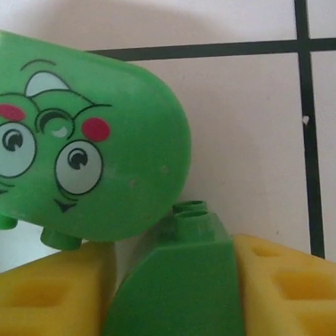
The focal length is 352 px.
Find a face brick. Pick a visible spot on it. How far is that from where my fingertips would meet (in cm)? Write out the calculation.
Where the fingertips would meet: pixel (169, 256), depth ≈ 9.3 cm
Face brick: pixel (46, 136), depth ≈ 7.4 cm
Forward = object depth - fingertip depth = 7.4 - 9.3 = -1.9 cm
Right of the fingertips ≈ -2.6 cm
Down from the fingertips ≈ -3.2 cm
Straight-line distance = √(forward² + right² + down²) = √((-1.9)² + (-2.6)² + (-3.2)²) = 4.5 cm
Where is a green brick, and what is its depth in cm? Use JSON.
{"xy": [179, 260], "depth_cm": 7.4}
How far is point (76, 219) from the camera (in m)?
0.073
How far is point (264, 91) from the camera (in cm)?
10.4
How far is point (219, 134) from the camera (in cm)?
10.3
